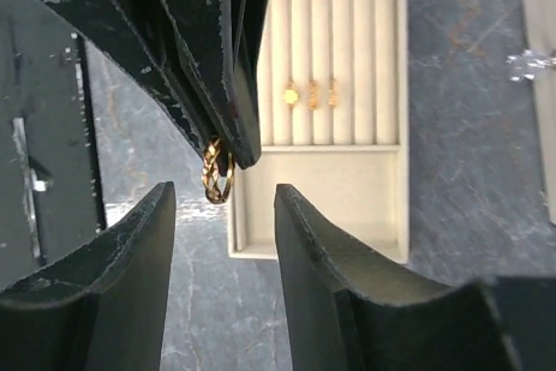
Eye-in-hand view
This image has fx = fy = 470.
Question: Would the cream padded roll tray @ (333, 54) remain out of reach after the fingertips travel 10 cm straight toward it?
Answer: yes

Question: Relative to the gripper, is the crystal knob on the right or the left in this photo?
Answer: right

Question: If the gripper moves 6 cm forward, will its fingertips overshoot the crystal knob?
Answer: no

